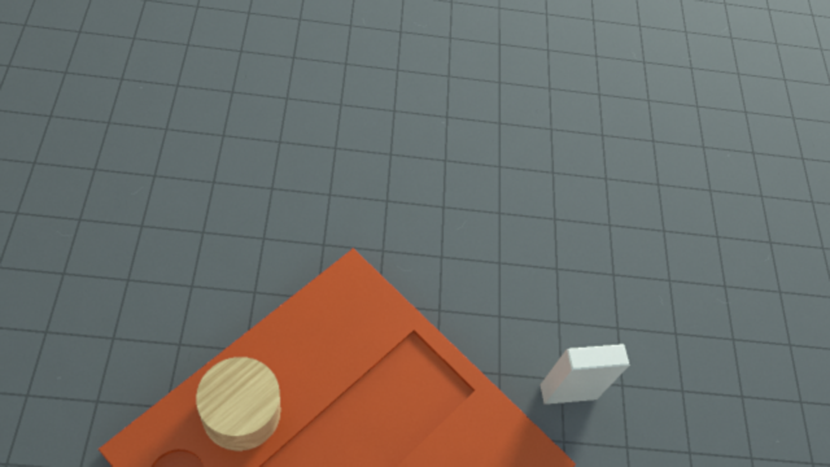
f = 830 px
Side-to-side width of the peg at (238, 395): 0.043 meters
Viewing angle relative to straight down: 31°
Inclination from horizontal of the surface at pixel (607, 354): 0°
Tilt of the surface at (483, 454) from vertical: 90°
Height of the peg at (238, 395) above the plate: 0.028 meters
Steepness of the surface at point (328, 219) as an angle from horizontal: 0°
